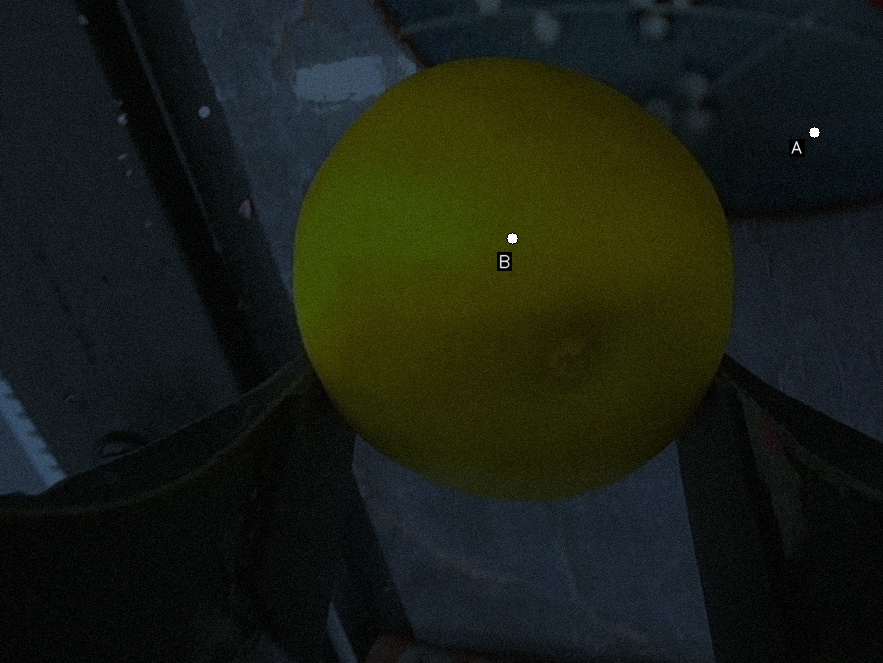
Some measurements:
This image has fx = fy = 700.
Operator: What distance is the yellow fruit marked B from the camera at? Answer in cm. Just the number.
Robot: 9.9
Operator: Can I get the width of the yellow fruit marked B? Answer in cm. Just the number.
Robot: 7.3
